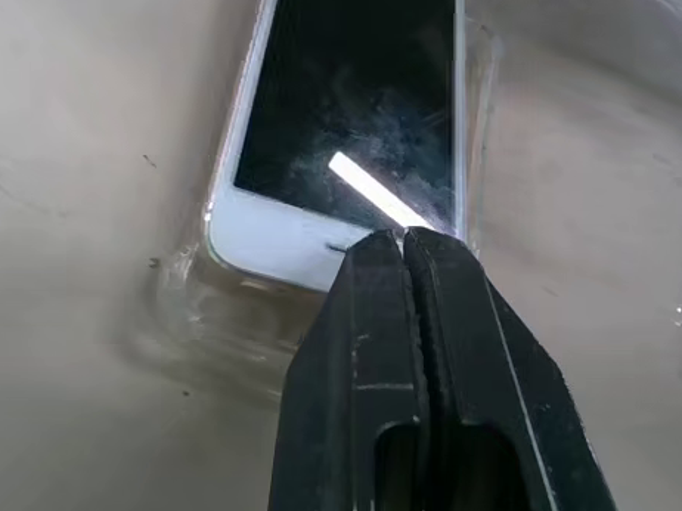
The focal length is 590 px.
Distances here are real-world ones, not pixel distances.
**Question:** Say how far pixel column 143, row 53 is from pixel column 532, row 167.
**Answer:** From pixel column 143, row 53 to pixel column 532, row 167 it is 102 mm.

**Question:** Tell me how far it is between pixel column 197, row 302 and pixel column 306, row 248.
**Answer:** The real-world distance between pixel column 197, row 302 and pixel column 306, row 248 is approximately 22 mm.

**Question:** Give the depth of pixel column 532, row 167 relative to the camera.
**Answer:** The camera is separated from pixel column 532, row 167 by 155 mm.

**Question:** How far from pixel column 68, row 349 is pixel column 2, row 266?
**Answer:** The vector from pixel column 2, row 266 to pixel column 68, row 349 has a length of 19 mm.

